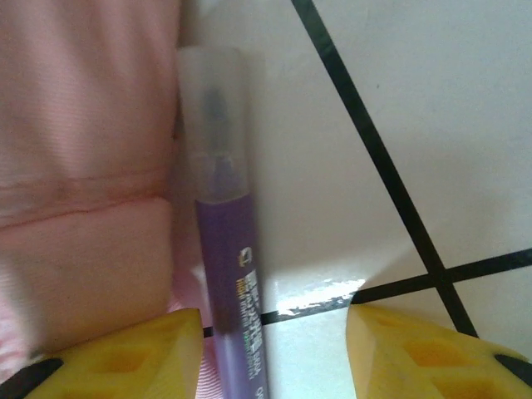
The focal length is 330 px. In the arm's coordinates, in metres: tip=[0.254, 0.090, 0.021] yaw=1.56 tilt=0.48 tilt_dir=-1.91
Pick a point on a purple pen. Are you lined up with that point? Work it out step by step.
Purple pen: at (211, 71)
Spot straight below the gripper: (285, 306)
Offset right in the picture ≈ -0.013 m
Offset up in the picture ≈ 0.067 m
Picture right, in the arm's axes = (cos(yaw), sin(yaw)) = (cos(1.56), sin(1.56)) = (0.011, 1.000)
Picture up, in the arm's axes = (-sin(yaw), cos(yaw)) = (-1.000, 0.011)
Move = offset right × picture right + offset up × picture up = -0.013 × (0.011, 1.000) + 0.067 × (-1.000, 0.011) = (-0.067, -0.012) m
Target = tip + move = (0.254, 0.090) + (-0.067, -0.012) = (0.187, 0.078) m
Length of the move = √((-0.067)² + (-0.012)²) = 0.068 m
Lined up (within 0.02 m)? 0.068 ≥ 0.02, so no
